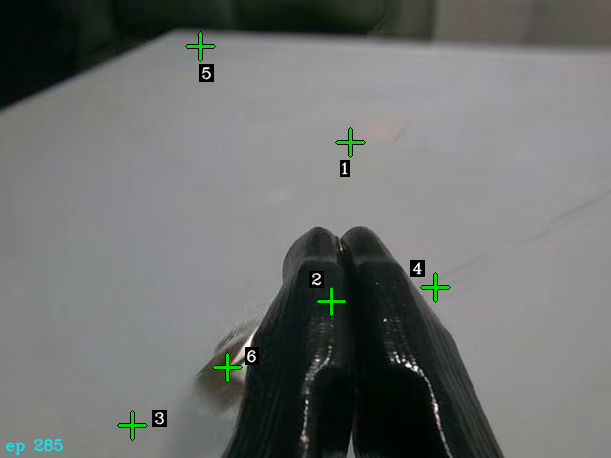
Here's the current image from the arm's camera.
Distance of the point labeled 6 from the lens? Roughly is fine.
~15 cm
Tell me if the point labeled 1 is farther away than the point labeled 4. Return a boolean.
true
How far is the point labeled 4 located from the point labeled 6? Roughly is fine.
~10 cm
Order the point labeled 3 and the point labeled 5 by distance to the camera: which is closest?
the point labeled 3
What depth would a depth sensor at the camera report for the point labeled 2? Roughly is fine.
~7 cm
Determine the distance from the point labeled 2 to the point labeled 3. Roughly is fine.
~11 cm
